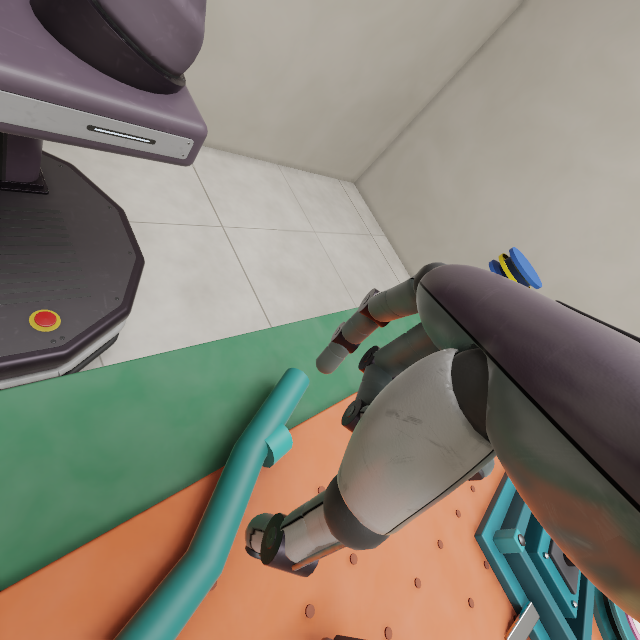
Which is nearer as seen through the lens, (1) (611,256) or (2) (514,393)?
(2) (514,393)

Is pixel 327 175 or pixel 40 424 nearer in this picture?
pixel 40 424

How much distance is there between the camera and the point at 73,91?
0.368 metres

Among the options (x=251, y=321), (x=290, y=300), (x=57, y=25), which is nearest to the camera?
(x=57, y=25)

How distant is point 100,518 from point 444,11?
223.1 cm

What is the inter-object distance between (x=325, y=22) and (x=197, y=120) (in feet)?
4.325

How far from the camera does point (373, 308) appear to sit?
0.171m

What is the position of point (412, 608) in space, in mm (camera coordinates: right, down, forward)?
(83, 259, 305)

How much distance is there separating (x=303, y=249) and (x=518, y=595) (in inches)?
61.62

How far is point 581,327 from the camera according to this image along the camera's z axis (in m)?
0.069

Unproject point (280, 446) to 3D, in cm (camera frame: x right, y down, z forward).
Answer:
(-3.1, 9.9, 26.7)

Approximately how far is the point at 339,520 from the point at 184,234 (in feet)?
4.521

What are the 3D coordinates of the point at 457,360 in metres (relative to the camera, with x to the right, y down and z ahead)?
(0.033, 0.010, 0.083)

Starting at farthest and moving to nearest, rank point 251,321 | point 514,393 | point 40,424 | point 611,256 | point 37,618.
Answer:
point 611,256, point 251,321, point 40,424, point 37,618, point 514,393

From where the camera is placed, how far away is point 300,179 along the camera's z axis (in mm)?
2105

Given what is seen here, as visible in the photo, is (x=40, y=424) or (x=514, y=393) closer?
(x=514, y=393)

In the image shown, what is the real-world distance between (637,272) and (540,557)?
6.142 ft

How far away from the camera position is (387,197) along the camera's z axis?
244.3 centimetres

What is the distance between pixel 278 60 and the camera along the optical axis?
1441 millimetres

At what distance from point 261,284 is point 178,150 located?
3.144ft

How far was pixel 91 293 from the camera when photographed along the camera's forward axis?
0.732 m

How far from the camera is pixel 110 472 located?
0.223m

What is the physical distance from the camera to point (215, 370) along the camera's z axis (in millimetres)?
306
